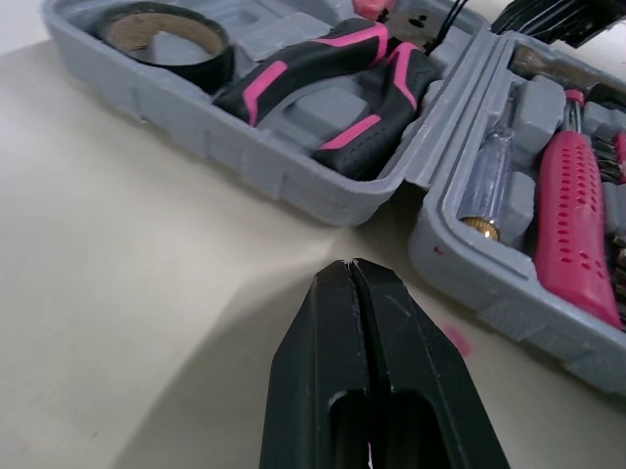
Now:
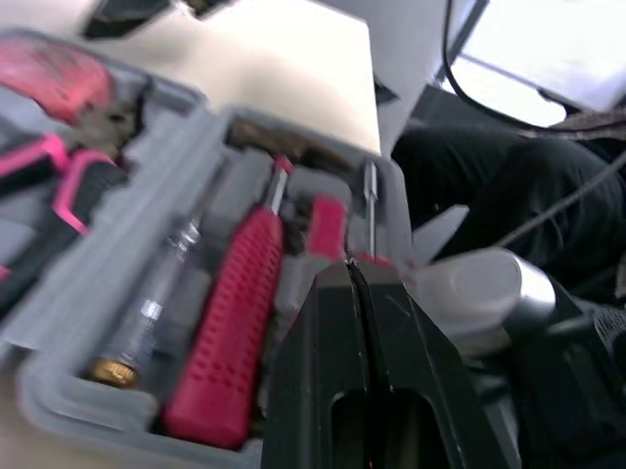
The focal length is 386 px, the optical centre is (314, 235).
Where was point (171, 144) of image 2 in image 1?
[469, 53]
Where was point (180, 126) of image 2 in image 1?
[471, 40]
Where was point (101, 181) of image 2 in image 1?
[423, 70]
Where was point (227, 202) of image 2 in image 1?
[533, 116]
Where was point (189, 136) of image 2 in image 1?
[482, 50]
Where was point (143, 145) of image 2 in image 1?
[445, 49]
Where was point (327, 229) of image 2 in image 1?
out of view
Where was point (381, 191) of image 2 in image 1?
out of view
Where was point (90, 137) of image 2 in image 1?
[400, 33]
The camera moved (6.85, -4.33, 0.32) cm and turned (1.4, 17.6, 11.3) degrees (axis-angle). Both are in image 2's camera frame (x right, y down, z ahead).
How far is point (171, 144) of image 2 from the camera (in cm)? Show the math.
Same point in image 1: (469, 53)
Lens distortion: small
Without the rotation = (469, 53) rotated by (-1.4, -17.6, -11.3) degrees = (308, 61)
Parallax in x = 308 - 171 = 137 px
Pixels from centre = 308 - 314 = -6 px
Depth = (focal length * move right - pixels from centre * move ahead) / parallax = (386 * 6.85 - (-6) * 0.32) / 137 = (2644.1 - (-1.92)) / 137 = 2646.02 / 137 = 19.3 cm
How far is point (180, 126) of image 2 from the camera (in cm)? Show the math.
Same point in image 1: (471, 40)
Lens distortion: small
Without the rotation = (471, 40) rotated by (-1.4, -17.6, -11.3) degrees = (308, 49)
Parallax in x = 308 - 180 = 128 px
Pixels from centre = 308 - 314 = -6 px
Depth = (focal length * move right - pixels from centre * move ahead) / parallax = (386 * 6.85 - (-6) * 0.32) / 128 = (2644.1 - (-1.92)) / 128 = 2646.02 / 128 = 20.7 cm
